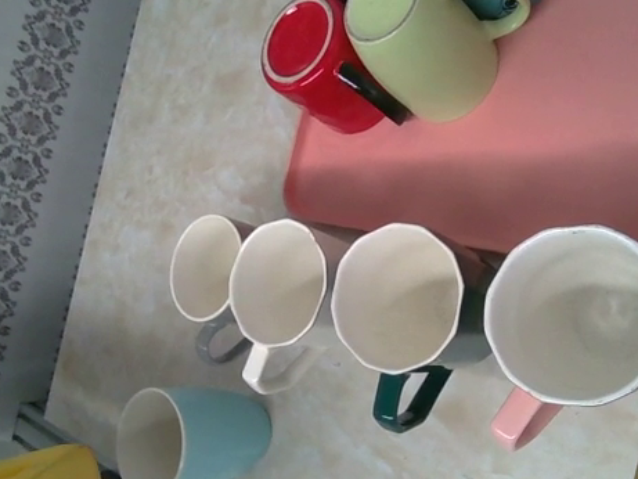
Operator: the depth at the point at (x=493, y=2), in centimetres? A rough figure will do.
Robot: 38
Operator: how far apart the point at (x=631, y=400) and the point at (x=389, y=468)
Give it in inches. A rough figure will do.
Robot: 7
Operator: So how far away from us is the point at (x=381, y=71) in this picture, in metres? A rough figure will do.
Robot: 0.38
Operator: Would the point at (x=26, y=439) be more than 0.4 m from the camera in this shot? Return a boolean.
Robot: true
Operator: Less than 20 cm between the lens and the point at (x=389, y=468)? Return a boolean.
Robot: false
